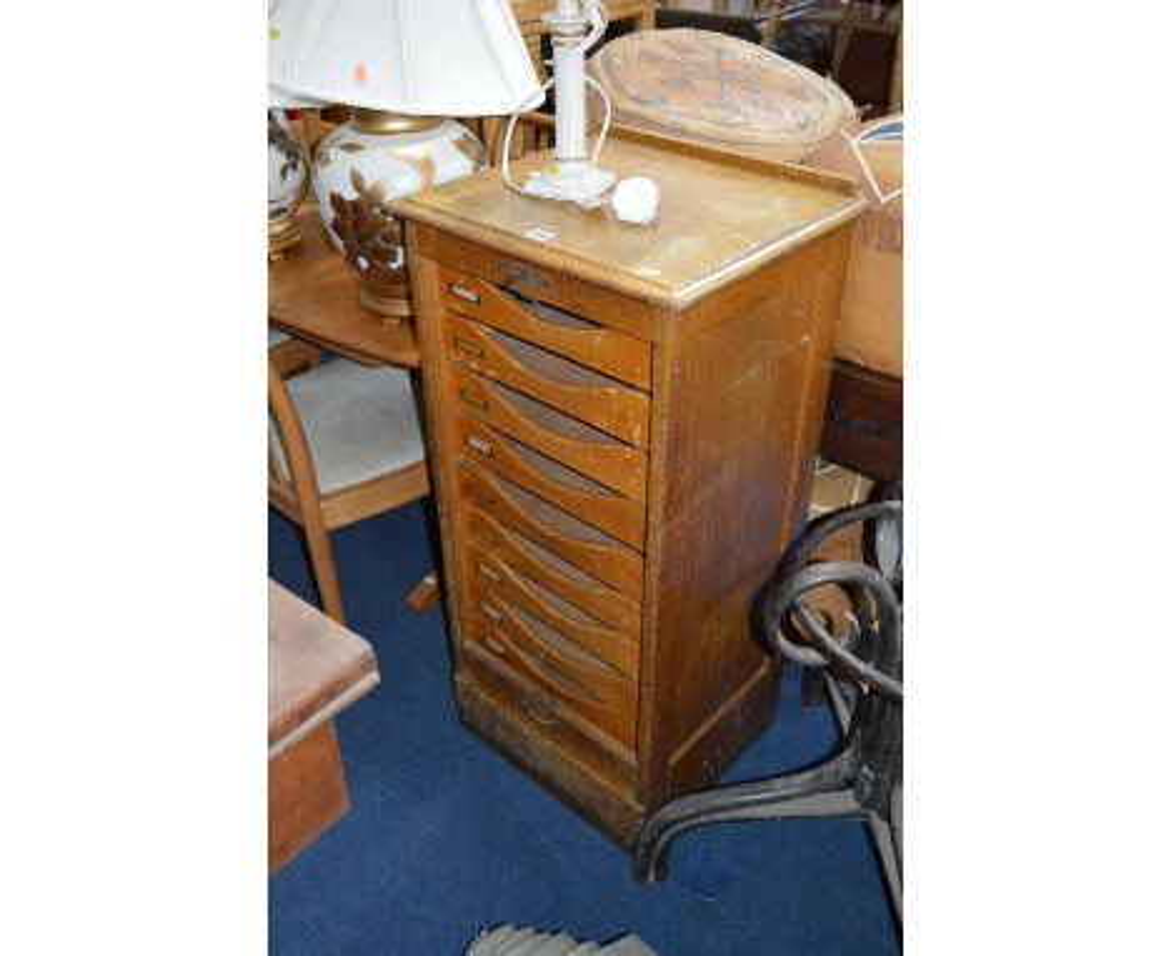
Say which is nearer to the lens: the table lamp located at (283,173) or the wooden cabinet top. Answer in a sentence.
The wooden cabinet top sits closer.

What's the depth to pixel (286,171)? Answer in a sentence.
It's roughly 2.39 m from the lens.

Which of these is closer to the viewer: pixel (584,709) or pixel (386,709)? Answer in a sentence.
Pixel (584,709) is in front.

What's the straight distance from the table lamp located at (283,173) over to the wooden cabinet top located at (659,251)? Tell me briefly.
0.90 m or so.

